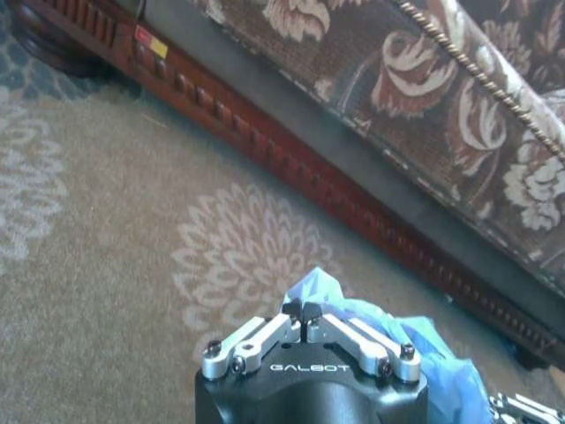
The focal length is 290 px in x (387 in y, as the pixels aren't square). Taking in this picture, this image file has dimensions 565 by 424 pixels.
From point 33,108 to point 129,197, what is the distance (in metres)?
0.193

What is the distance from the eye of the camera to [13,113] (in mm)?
460

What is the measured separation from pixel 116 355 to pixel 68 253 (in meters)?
0.131

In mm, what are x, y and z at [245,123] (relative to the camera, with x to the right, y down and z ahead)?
(-84, -140, 585)

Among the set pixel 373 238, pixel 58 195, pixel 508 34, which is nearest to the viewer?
pixel 58 195

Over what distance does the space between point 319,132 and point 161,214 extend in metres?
0.334

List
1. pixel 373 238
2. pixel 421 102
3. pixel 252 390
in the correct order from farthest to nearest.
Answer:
pixel 373 238 > pixel 421 102 > pixel 252 390

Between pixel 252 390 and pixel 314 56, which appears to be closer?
pixel 252 390

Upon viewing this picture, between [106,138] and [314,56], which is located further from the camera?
[106,138]

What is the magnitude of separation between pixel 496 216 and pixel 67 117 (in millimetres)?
848

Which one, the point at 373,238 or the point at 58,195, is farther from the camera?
the point at 373,238

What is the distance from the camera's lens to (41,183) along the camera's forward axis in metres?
0.427

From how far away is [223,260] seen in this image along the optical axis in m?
0.549

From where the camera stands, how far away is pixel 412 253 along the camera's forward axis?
2.473 ft

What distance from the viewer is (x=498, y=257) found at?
0.772m

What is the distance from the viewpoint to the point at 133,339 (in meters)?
0.389

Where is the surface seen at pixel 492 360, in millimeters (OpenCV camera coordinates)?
(666, 357, 927)

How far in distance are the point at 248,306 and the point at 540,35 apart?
1296mm

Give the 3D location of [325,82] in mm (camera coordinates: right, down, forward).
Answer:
(62, -162, 470)

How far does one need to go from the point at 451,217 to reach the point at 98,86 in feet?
2.773

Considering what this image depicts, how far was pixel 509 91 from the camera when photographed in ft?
1.682

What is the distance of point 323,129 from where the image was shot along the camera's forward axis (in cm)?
60.4

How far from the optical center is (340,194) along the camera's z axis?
0.666 meters
